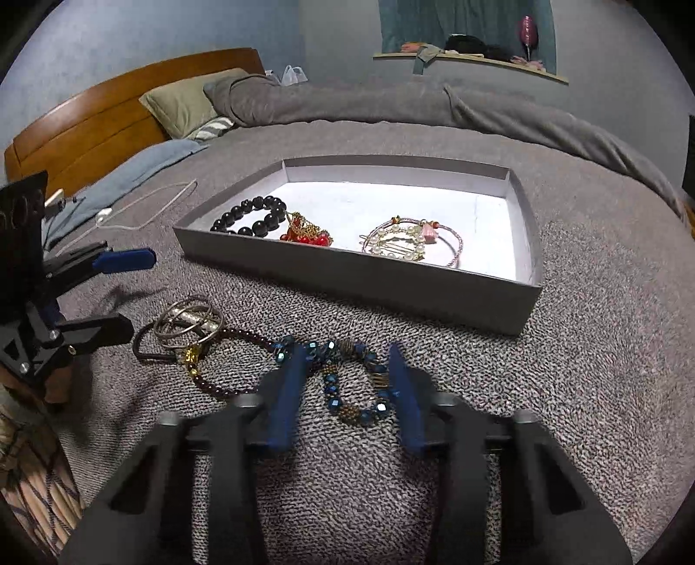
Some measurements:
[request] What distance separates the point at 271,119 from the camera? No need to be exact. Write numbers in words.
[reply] thirty-four inches
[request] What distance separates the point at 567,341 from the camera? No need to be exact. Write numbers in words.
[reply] four inches
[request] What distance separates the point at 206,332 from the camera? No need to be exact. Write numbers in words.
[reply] six inches
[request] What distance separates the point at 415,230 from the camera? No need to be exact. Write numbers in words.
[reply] eight inches
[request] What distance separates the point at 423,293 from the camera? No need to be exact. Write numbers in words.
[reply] five inches
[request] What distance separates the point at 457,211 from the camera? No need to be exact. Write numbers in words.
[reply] nine inches
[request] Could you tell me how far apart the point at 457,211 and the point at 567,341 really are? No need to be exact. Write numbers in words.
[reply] six inches
